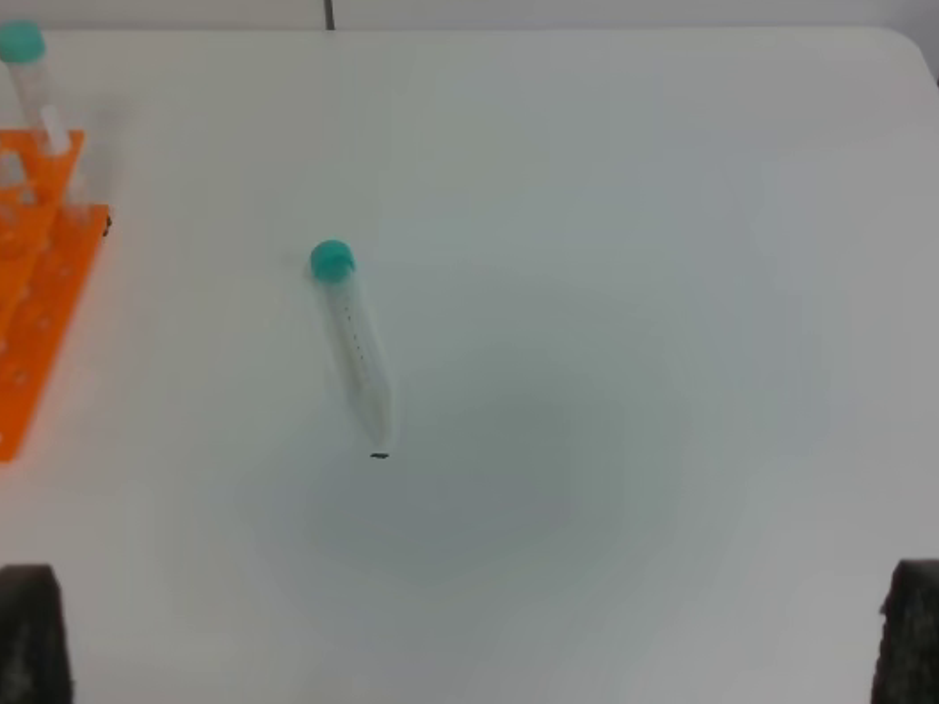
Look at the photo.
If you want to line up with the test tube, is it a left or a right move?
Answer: left
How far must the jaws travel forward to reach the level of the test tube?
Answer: 14.8 in
